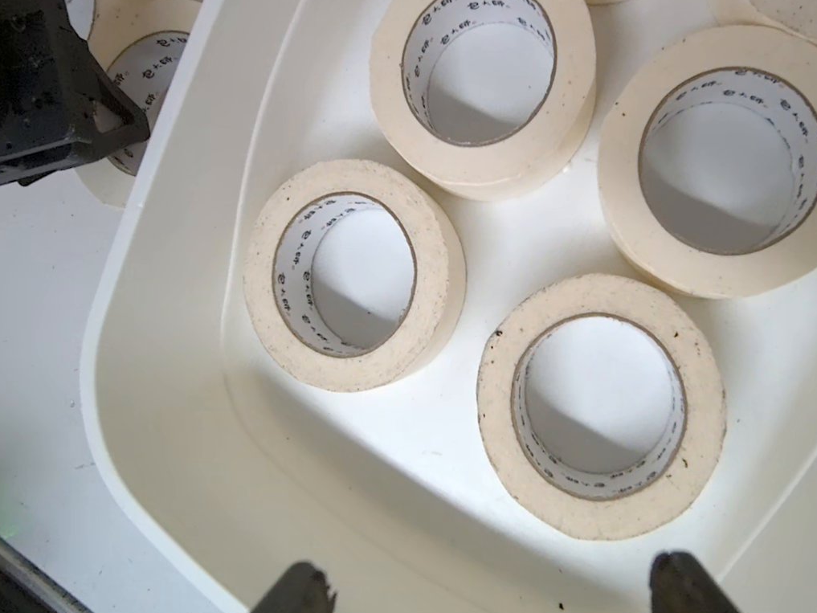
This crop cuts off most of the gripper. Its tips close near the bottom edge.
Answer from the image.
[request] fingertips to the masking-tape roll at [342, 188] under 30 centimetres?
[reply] Yes.
